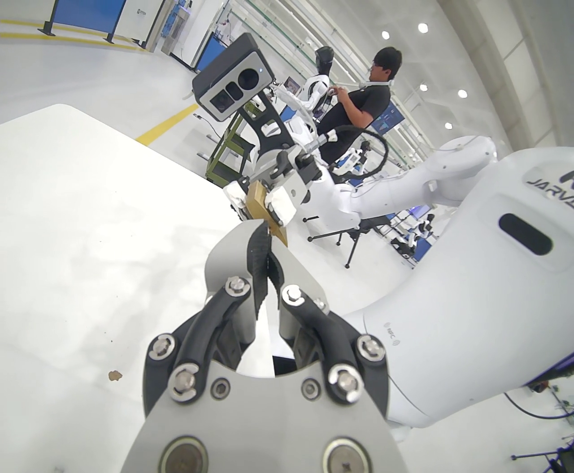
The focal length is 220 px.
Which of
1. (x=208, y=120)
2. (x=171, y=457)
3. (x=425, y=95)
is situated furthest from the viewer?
(x=425, y=95)

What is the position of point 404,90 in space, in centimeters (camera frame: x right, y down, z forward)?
(320.7, -357.4, 491.1)

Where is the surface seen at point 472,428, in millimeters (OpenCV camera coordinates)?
(2222, 2091, 2069)

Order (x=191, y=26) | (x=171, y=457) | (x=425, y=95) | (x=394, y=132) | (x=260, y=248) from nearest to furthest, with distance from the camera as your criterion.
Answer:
1. (x=171, y=457)
2. (x=260, y=248)
3. (x=191, y=26)
4. (x=425, y=95)
5. (x=394, y=132)

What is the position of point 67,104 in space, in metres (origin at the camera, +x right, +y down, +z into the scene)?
(-1.544, -1.019, 1.477)

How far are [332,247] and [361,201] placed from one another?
97.17 inches

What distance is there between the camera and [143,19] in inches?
131.05

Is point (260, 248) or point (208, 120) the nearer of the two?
point (260, 248)

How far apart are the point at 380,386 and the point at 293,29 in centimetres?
660.1

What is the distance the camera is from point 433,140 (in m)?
5.06

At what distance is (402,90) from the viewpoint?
492.5cm

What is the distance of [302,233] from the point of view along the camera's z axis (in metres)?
2.60

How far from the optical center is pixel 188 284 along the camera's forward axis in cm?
38.5

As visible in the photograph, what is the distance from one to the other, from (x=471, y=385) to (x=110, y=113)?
2580 millimetres

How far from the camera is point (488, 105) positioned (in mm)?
3620

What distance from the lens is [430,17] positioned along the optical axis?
3.05m

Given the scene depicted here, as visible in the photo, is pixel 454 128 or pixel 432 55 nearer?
pixel 432 55

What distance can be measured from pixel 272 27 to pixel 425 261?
20.996 ft

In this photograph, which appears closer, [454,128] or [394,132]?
[454,128]

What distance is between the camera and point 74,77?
1.77 m

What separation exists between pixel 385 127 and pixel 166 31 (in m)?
5.35

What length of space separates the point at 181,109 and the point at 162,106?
0.37 meters

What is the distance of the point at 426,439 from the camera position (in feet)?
5.16
